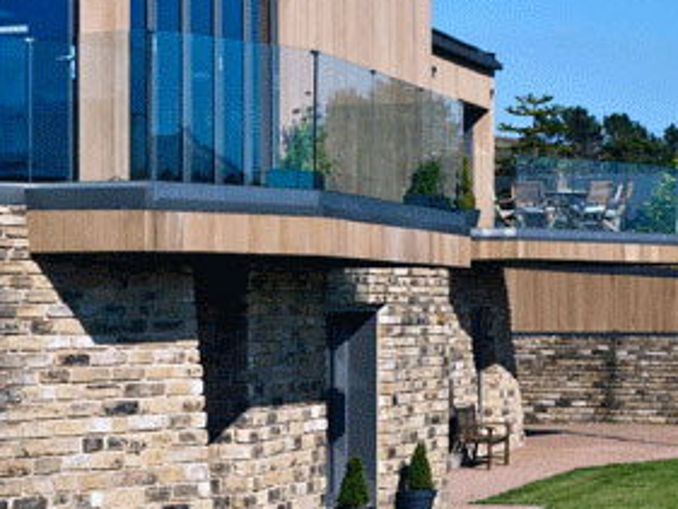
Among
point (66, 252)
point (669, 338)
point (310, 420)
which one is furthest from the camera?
point (669, 338)

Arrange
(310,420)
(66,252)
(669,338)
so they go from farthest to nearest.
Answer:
(669,338), (310,420), (66,252)

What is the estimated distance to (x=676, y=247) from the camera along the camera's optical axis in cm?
3246

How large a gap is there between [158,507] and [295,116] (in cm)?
392

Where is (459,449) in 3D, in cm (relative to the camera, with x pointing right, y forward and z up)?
(210, 3161, -341)

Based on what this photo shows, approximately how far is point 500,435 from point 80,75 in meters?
19.6

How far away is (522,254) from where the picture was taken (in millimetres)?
31087

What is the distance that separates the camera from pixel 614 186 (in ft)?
105

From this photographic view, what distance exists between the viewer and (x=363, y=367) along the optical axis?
23757 millimetres

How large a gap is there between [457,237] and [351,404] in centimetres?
356

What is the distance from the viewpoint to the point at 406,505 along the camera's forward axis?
2393 cm

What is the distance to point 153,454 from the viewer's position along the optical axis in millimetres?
16456

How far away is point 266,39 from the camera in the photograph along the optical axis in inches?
849

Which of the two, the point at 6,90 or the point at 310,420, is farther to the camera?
the point at 310,420

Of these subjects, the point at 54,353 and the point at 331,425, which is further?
the point at 331,425

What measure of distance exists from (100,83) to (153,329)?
234cm

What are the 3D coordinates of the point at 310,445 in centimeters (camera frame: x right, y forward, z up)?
(-34, 2102, -223)

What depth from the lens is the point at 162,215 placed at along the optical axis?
614 inches

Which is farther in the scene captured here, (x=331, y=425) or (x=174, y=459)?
(x=331, y=425)

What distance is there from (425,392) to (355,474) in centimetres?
435

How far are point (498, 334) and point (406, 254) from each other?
16.5 m

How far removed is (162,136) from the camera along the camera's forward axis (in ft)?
52.9

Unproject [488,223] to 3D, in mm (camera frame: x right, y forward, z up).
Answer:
(2561, 31382, 535)
